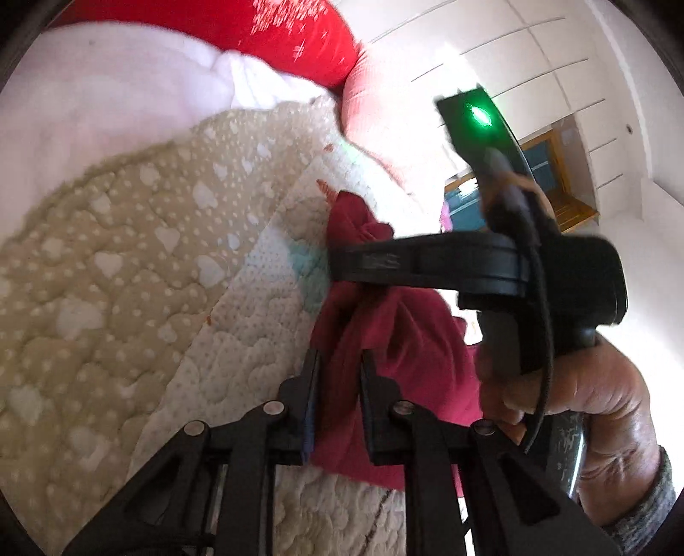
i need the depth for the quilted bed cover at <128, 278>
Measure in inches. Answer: Looks like 3.1 in.
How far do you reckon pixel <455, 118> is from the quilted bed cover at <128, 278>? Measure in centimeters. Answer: Somewhere around 17.7 cm.
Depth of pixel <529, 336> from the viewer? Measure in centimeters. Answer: 8.2 cm, roughly.
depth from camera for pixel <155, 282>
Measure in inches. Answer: Roughly 3.5 in from the viewpoint.
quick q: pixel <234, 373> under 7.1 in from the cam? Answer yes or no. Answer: Yes.
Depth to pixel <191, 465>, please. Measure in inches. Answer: Roughly 1.9 in from the viewpoint.
